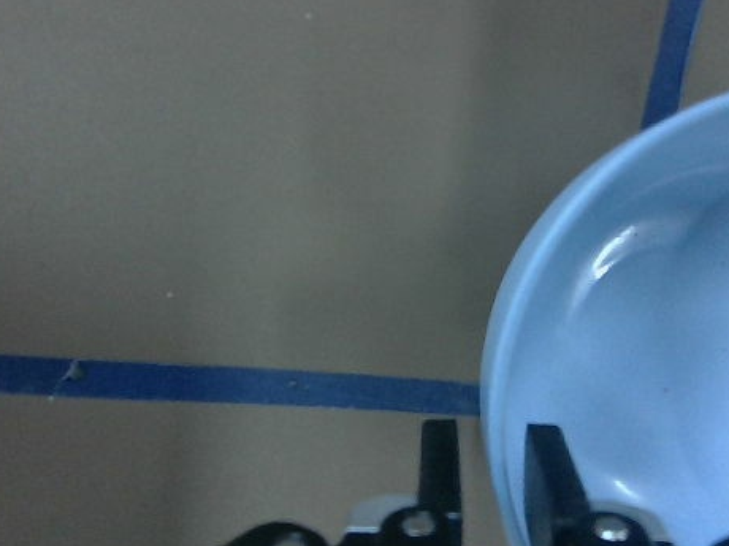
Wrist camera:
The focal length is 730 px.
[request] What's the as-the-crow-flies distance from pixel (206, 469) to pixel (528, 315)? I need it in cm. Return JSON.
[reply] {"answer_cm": 9.9}
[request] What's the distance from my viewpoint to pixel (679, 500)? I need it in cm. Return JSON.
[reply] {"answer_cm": 20.0}
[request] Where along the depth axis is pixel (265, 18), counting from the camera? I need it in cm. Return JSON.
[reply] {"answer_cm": 18.1}
